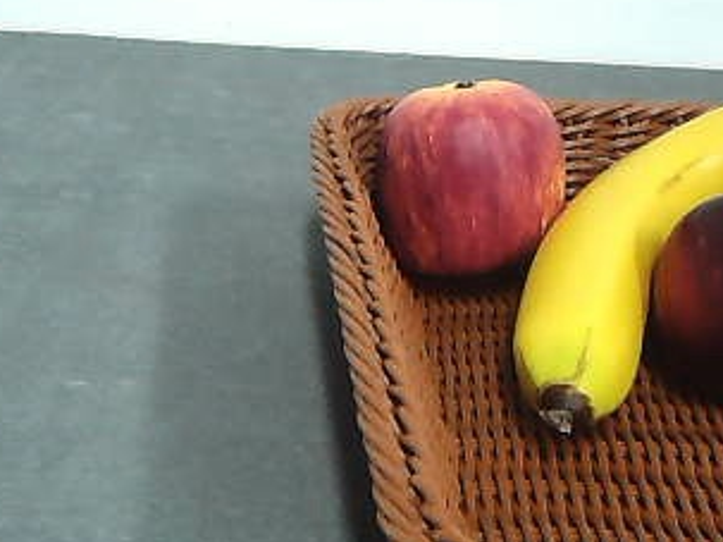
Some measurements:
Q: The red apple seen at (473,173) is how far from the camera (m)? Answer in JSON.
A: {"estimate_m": 0.364}
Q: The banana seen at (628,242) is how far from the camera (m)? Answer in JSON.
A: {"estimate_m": 0.354}
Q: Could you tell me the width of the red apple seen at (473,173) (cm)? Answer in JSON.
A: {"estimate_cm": 6.5}
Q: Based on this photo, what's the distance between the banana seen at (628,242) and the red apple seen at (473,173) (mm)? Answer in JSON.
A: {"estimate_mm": 56}
